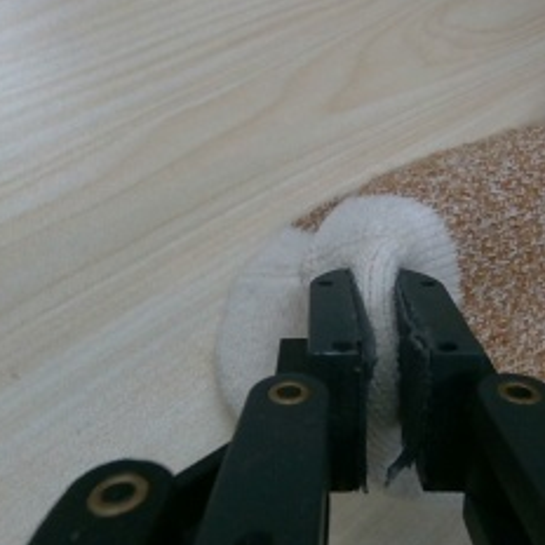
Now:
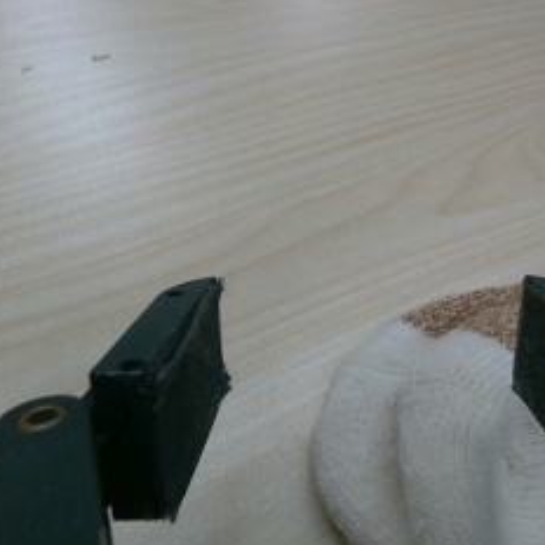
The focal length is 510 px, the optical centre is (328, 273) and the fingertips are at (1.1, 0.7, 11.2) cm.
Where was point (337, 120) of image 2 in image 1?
[210, 20]
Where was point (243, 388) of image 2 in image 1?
[140, 311]
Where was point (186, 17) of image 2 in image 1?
out of view
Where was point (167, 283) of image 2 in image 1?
[45, 216]
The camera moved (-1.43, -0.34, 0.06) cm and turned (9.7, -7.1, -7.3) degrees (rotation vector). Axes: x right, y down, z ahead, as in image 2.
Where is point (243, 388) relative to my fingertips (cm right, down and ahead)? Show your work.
Same point in image 1: (140, 311)
Lens distortion: small
Corrected for the turn = (140, 311) rotated by (-9.7, 7.1, 7.3) degrees = (197, 376)
Disparity in x = 197 - 243 = -46 px
Pixels from centre = 197 - 328 = -131 px
Depth = (focal length × move right - pixels from centre × move ahead) / disparity = (510 × (-1.43) - (-131) × 0.06) / (-46) = (-729.3 - (-7.86)) / (-46) = -721.44 / (-46) = 15.7 cm
Right of the camera = (x - centre x) × depth / focal length = (243 - 328) × 15.7 / 510 = -2.6 cm
Down from the camera = (y - centre y) × depth / focal length = (388 - 273) × 15.7 / 510 = 3.5 cm
From the fingertips = (right, down, depth) - fingertips = (-2.6, 3.5, 15.7) - (1.1, 0.7, 11.2) = (-3.7, 2.8, 4.5) cm
Is that point where the fingertips would close? no
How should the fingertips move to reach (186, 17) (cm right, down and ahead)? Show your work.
Same point in image 1: out of view, so can't triangulate
Depth ≈ 27.5 cm
Right of the camera = (x - centre x) × depth / focal length = (186 - 328) × 27.5 / 510 = -7.7 cm
Down from the camera = (y - centre y) × depth / focal length = (17 - 273) × 27.5 / 510 = -13.8 cm
From the fingertips = (right, down, depth) - fingertips = (-7.7, -13.8, 27.5) - (1.1, 0.7, 11.2) = (-8.8, -14.5, 16.3) cm
Is that point where the fingertips would close? no
